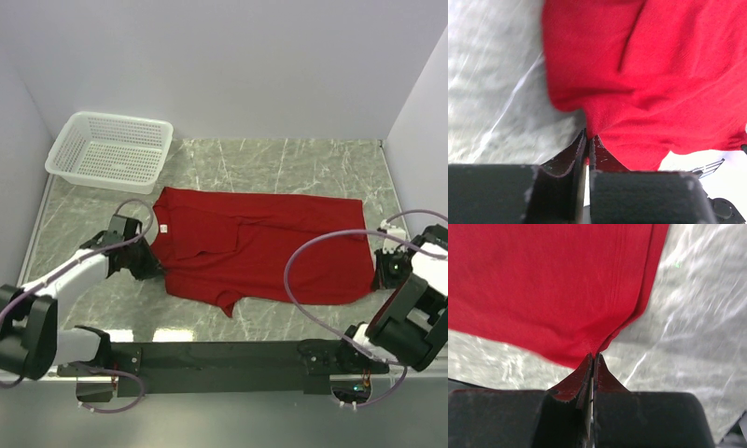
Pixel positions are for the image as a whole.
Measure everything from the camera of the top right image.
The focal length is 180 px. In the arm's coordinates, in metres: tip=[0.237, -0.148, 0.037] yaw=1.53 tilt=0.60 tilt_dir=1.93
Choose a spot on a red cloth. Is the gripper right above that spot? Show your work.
Red cloth: pixel (658, 70)
Going straight down, the gripper lands at: (573, 115)
Offset right in the image ~ 0.089 m
Offset up in the image ~ 0.029 m
Image right, in the arm's axes = (cos(yaw), sin(yaw)) = (cos(1.53), sin(1.53)) = (0.041, 0.999)
Image up, in the arm's axes = (-sin(yaw), cos(yaw)) = (-0.999, 0.041)
Move = offset right * image right + offset up * image up = 0.089 * (0.041, 0.999) + 0.029 * (-0.999, 0.041) = (-0.025, 0.090) m
Target = tip + move = (0.237, -0.148) + (-0.025, 0.090) = (0.212, -0.058) m
Distance to move = sqrt((-0.025)**2 + 0.090**2) = 0.093 m
Lined up (within 0.02 m)? 0.093 >= 0.02, so no
